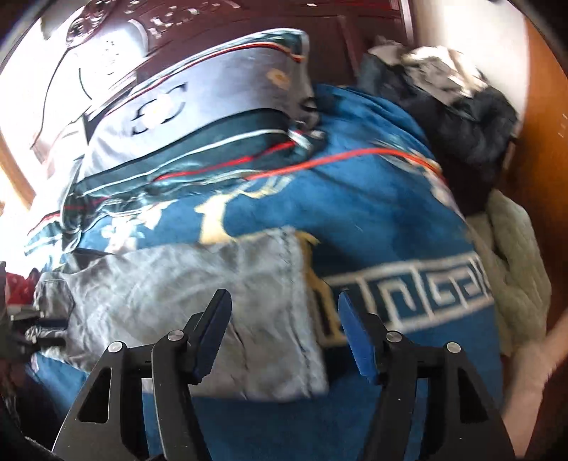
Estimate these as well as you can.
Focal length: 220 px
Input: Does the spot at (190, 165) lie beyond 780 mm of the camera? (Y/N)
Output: N.
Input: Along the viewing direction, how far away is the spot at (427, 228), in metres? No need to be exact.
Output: Somewhere near 0.21 m.
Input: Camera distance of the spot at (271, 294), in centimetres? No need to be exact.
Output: I'd say 18 cm.
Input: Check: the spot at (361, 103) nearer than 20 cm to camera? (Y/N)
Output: N.
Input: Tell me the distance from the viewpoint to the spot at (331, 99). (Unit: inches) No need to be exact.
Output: 14 in from the camera.
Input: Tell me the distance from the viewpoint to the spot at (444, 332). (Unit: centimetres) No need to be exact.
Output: It's about 14 cm away.
